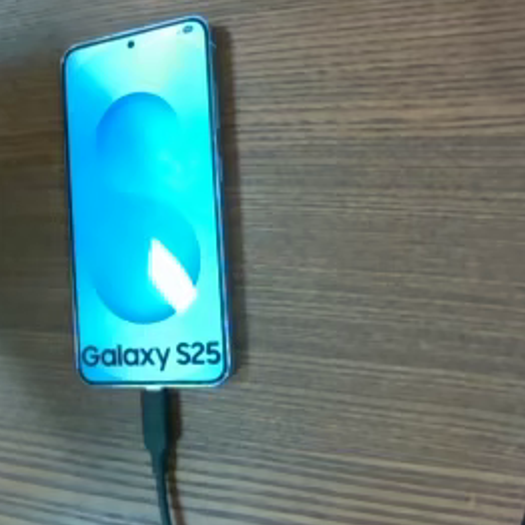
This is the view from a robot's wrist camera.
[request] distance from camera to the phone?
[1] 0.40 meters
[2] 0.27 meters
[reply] [2] 0.27 meters
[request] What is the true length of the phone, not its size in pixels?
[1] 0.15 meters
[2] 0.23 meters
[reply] [1] 0.15 meters
